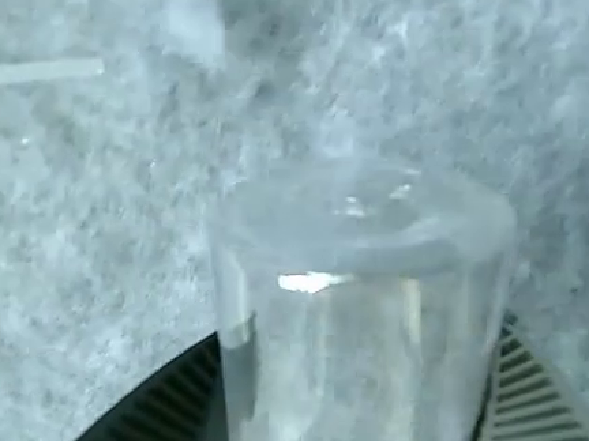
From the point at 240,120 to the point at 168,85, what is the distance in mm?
15

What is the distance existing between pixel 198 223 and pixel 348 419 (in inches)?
2.06

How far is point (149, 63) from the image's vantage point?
120 mm

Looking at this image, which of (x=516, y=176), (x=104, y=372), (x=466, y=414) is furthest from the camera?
(x=104, y=372)

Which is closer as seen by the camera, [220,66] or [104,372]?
[220,66]

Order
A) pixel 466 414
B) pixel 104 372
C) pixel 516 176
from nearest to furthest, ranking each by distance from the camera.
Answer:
1. pixel 466 414
2. pixel 516 176
3. pixel 104 372

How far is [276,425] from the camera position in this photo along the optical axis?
0.392ft

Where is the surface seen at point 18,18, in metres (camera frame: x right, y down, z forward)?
(-0.051, -0.037, 0.116)

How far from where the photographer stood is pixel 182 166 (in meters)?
0.129

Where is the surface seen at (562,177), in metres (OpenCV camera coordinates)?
(0.056, -0.009, 0.130)

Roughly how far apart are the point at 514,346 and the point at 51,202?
3.90 inches

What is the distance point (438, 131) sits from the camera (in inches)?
4.95

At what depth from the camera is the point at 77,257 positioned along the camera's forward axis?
0.454ft

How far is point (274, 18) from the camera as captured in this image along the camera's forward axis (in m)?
0.116

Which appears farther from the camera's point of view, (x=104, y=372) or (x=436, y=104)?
(x=104, y=372)

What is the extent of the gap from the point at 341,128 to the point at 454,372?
5.2cm

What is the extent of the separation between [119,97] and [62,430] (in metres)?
0.093

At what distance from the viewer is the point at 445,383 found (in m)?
0.110

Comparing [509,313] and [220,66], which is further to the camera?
[509,313]

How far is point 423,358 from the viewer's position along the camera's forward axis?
0.364ft

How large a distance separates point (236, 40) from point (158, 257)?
0.168 ft

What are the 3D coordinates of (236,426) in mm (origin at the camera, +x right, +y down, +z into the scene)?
(-12, 42, 123)

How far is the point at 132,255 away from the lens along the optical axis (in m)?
0.138
